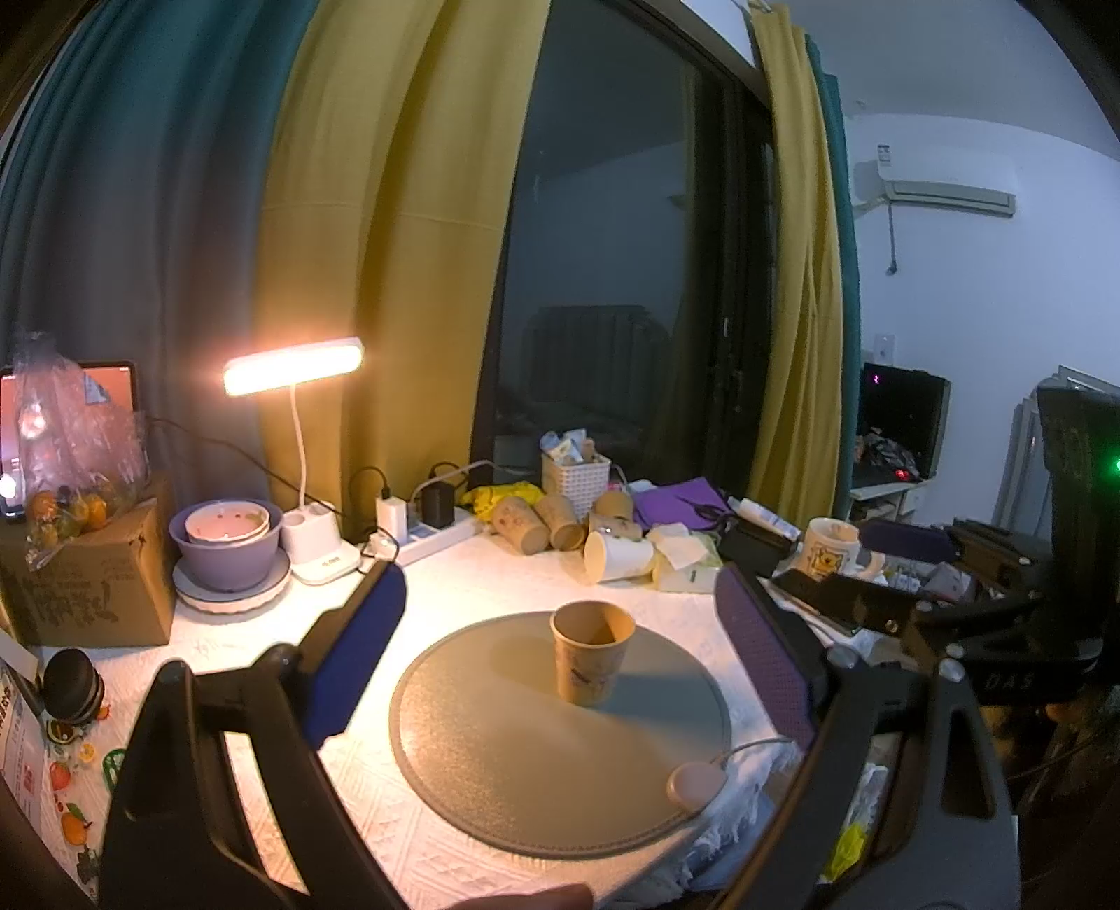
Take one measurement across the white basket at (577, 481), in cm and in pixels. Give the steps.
Actual size ≈ 11.7 cm
Opposite edges: (542, 487), (607, 487)
Apparent size = 607 − 542 = 65 px
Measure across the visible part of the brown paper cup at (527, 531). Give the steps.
Actual size ≈ 10.2 cm
Opposite edges: (498, 503), (544, 548)
Apparent size = √((544 − 498)² + (548 − 503)²) = 64 px
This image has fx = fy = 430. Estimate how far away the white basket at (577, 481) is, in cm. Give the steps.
Depth = focal length × actual size ÷ apparent size = 430 × 11.7 ÷ 65 = 77.4 cm
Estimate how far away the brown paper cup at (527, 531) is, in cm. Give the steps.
Depth = focal length × actual size ÷ apparent size = 430 × 10.2 ÷ 64 = 68.5 cm
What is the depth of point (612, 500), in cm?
72.5
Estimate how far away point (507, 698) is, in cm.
35.2
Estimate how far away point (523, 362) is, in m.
0.844
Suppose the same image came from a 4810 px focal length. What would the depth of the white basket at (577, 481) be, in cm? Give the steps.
Depth = focal length × actual size ÷ apparent size = 4810 × 11.7 ÷ 65 = 865.8 cm
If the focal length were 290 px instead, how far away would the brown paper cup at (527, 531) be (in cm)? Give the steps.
Depth = focal length × actual size ÷ apparent size = 290 × 10.2 ÷ 64 = 46.2 cm
